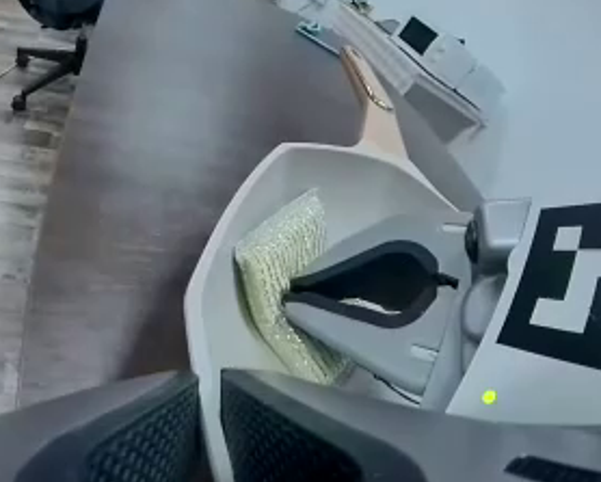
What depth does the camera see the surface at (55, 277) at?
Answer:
About 15cm.
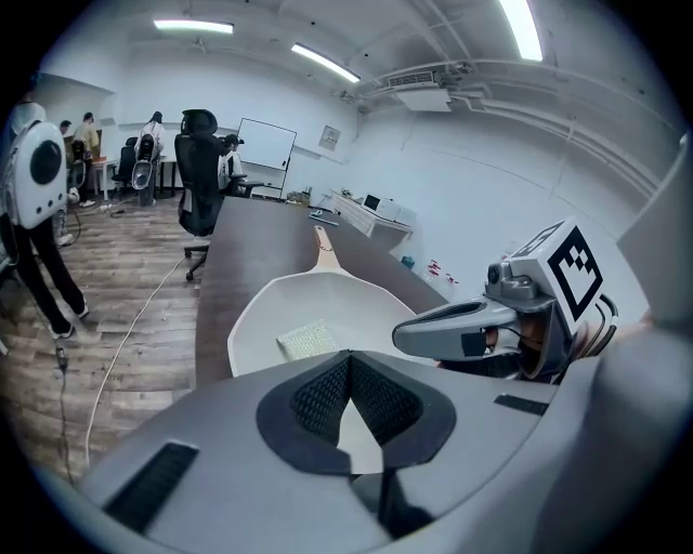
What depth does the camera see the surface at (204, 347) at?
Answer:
About 19cm.
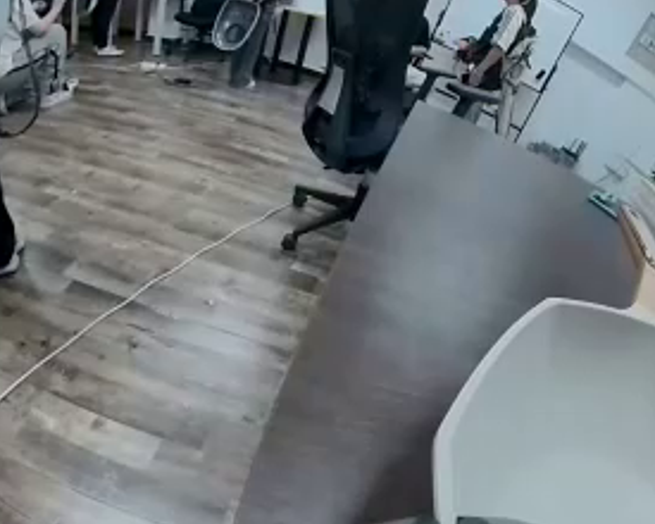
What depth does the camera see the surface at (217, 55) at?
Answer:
About 406cm.
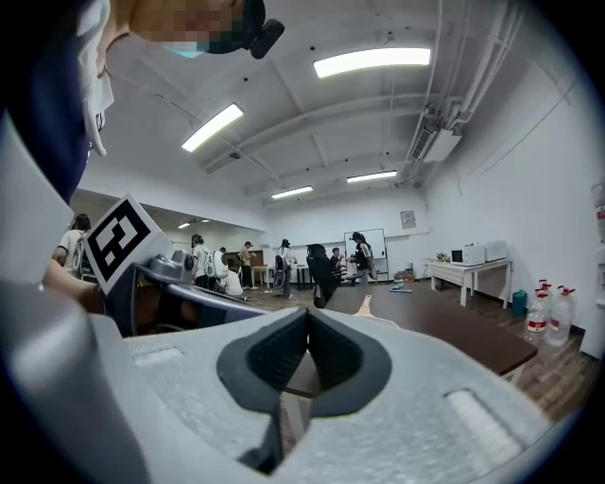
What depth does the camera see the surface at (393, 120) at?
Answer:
About 220cm.
